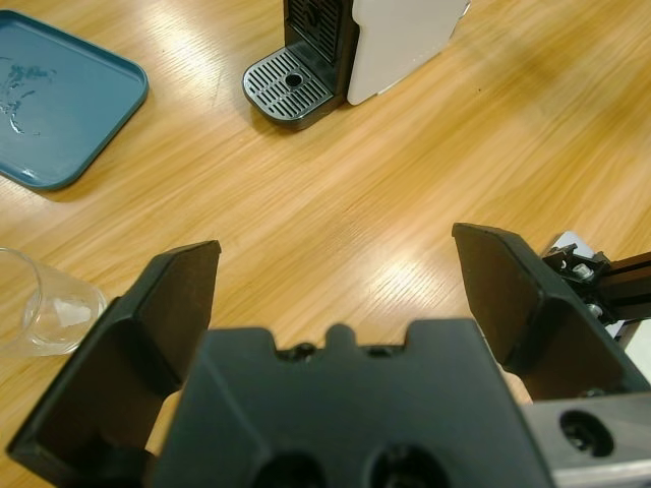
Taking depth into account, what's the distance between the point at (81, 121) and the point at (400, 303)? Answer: Approximately 37.9 centimetres
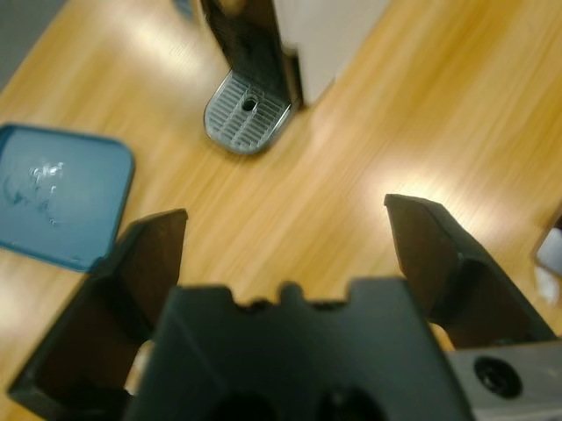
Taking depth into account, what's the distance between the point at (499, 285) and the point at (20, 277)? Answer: Approximately 48.0 centimetres
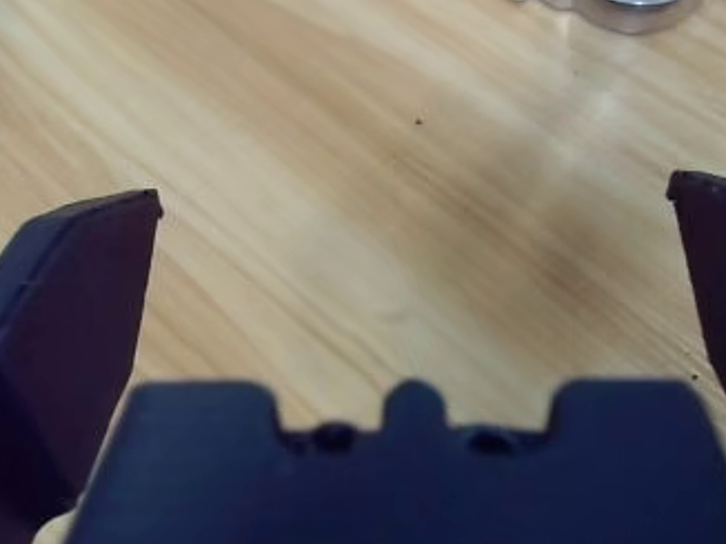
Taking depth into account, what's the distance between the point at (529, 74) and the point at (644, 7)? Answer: Approximately 5.6 centimetres
